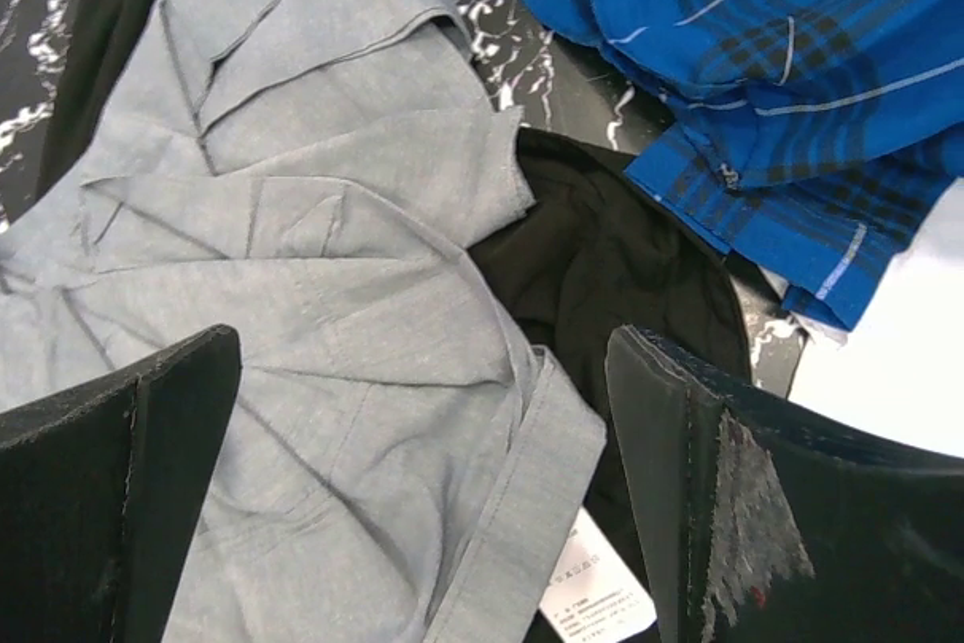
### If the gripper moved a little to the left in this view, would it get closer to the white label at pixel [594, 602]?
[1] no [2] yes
1

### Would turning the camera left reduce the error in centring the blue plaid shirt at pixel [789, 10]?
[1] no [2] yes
1

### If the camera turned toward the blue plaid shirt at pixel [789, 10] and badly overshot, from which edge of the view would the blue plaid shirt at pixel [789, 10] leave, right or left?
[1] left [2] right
1

